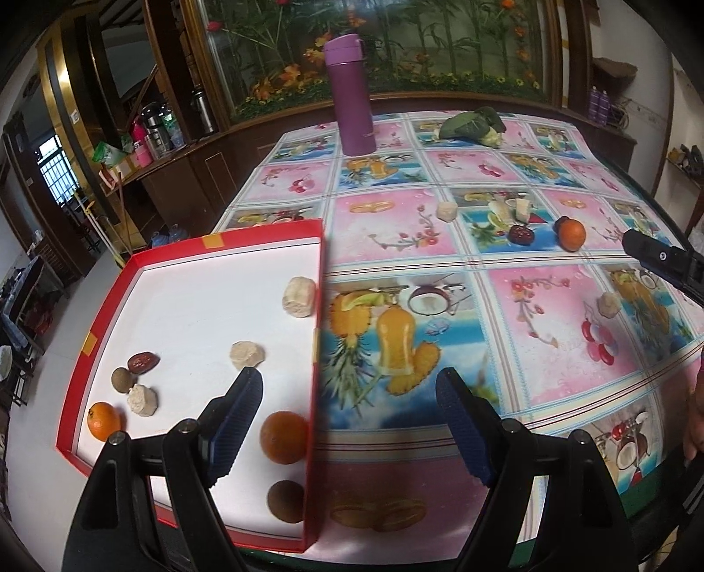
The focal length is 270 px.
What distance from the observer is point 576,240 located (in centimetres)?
19.5

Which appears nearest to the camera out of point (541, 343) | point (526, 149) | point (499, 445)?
point (499, 445)

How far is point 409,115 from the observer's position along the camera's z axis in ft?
1.621

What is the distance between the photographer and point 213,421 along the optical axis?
7.4 cm

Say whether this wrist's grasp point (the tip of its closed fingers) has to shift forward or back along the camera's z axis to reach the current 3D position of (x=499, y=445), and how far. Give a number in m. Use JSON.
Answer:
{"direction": "back", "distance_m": 0.067}

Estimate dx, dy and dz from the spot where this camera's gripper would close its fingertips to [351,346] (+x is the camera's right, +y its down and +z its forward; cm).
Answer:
(0.2, 0.0, 6.1)

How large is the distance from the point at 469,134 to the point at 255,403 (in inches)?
21.04

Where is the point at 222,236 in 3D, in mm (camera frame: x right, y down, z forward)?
(-132, -64, 258)

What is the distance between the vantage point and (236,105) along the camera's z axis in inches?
42.45

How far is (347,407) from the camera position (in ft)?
0.532

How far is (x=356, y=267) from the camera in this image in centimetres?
24.4

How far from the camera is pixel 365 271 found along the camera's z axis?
0.782 feet

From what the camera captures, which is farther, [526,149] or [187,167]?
[187,167]

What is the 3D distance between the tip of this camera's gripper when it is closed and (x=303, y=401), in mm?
55

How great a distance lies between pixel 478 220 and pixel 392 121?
37.6 centimetres

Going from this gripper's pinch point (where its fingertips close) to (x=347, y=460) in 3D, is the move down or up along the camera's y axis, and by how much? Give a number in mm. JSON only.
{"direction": "down", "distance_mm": 61}

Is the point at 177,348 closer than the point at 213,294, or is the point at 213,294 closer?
the point at 177,348

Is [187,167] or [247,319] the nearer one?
[247,319]

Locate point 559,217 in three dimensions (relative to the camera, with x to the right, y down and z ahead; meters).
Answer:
(0.258, -0.099, 0.249)

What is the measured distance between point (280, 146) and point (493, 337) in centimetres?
56.2

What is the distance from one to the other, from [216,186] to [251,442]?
148.9 cm

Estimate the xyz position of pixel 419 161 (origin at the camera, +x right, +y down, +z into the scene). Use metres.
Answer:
(0.109, -0.214, 0.379)

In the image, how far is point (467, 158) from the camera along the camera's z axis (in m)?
0.371

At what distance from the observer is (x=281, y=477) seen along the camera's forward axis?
13.2 centimetres

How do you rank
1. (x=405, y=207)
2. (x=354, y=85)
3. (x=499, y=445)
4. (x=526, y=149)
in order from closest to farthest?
(x=499, y=445)
(x=405, y=207)
(x=354, y=85)
(x=526, y=149)

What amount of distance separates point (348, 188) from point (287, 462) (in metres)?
0.323

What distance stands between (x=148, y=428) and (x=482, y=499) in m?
0.235
